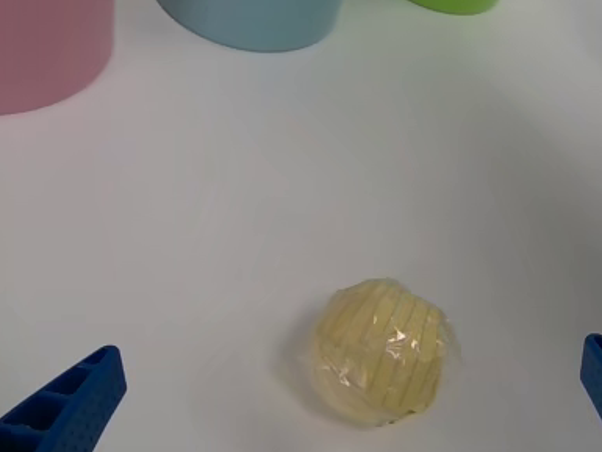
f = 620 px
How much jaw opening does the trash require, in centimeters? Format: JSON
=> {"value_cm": 6.5}
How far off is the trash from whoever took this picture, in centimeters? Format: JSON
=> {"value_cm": 27.7}
